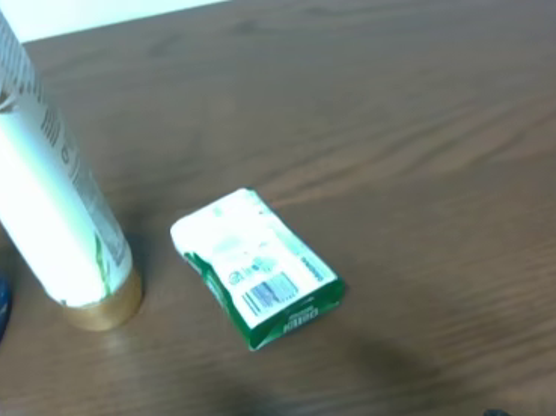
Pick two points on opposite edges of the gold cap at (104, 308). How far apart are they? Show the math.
True size ≈ 4.0 cm
Opposite edges: (75, 325), (141, 288)
Size in pixels = √((141 − 75)² + (325 − 288)²) = 76 px
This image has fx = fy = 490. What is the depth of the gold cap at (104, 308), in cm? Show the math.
Depth = focal length × true size ÷ size in pixels = 490 × 4.0 ÷ 76 = 25.8 cm
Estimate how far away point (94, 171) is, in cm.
36.7
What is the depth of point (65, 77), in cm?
47.6
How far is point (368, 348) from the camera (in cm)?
23.9
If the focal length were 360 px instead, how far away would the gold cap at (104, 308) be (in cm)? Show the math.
Depth = focal length × true size ÷ size in pixels = 360 × 4.0 ÷ 76 = 18.9 cm
